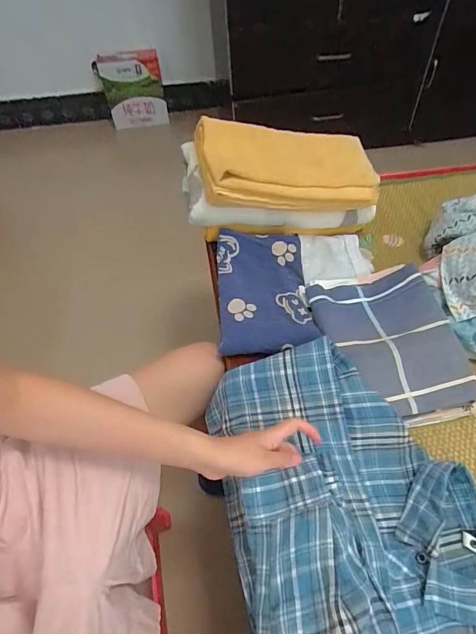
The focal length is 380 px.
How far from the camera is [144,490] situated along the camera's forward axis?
45.3 cm

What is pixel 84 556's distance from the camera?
1.292ft

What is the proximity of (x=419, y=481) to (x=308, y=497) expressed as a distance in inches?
6.78

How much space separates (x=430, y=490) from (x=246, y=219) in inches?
20.32

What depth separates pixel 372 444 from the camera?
19.86 inches

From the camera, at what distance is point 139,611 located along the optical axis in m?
0.42

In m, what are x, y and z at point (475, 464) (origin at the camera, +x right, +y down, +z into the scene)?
(0.332, 0.207, 0.503)

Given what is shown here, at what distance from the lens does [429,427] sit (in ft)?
1.76

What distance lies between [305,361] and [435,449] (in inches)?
8.89

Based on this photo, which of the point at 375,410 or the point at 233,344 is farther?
the point at 233,344

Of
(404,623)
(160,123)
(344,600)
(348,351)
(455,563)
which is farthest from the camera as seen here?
(160,123)

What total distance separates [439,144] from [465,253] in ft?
4.83

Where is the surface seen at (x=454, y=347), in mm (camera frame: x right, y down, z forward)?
(317, 46, 544)

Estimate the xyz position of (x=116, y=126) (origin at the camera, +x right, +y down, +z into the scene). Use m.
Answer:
(-0.583, -0.913, 2.015)

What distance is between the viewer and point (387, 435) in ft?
1.65

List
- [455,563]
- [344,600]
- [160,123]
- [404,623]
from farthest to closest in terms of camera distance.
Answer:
[160,123] > [455,563] > [404,623] > [344,600]

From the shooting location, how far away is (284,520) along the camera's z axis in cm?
39.9

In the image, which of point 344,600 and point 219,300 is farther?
point 219,300

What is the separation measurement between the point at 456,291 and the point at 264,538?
19.18 inches

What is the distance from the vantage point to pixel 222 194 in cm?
63.3

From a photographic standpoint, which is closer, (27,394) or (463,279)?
(27,394)

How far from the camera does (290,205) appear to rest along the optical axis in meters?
0.68

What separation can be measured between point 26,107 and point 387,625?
7.984 ft
